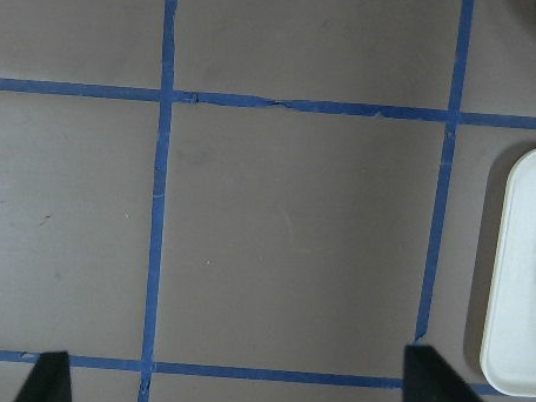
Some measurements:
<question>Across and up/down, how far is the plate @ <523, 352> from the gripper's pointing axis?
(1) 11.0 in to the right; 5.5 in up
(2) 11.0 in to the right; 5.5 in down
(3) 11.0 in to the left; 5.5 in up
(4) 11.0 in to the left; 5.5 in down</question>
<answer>(2)</answer>
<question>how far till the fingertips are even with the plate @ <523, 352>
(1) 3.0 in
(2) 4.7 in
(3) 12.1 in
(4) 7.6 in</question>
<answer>(3)</answer>
